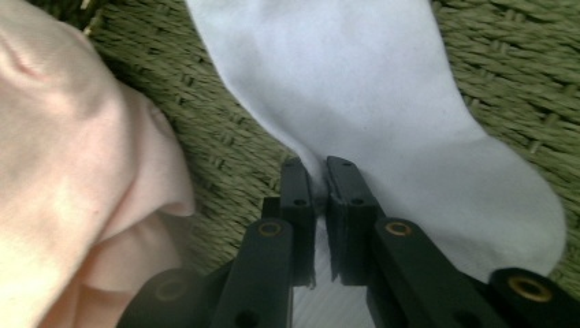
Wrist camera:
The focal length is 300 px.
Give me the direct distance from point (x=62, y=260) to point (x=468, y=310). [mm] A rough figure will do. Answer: 97 millimeters
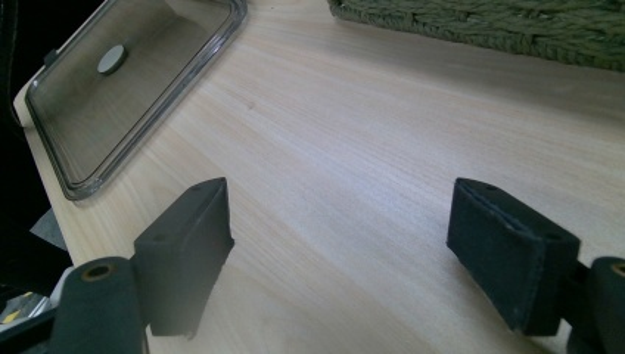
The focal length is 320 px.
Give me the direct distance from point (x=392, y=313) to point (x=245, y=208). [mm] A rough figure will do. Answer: 88 millimeters
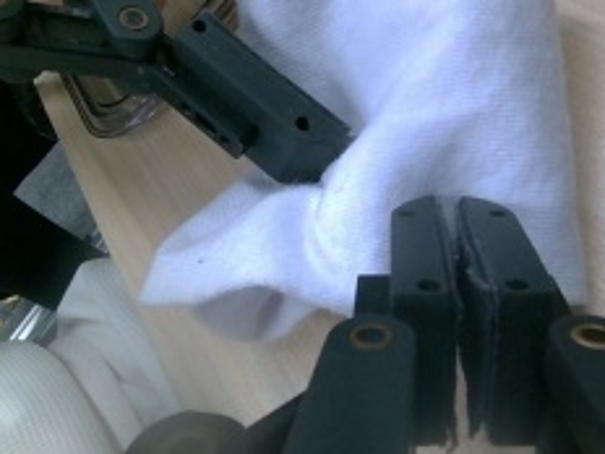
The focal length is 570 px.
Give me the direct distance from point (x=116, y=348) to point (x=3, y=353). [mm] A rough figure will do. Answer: 57 millimeters
